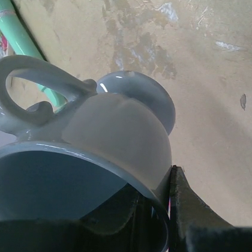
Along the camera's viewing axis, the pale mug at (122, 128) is 4.6 in out.
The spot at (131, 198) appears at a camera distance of 3.7 in.
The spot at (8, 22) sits 18.2 in from the camera.
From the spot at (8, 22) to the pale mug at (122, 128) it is 16.8 in.
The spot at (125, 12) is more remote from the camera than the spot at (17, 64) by 6.7 in.
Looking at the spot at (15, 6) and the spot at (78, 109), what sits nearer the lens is the spot at (78, 109).
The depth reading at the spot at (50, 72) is 5.2 in.
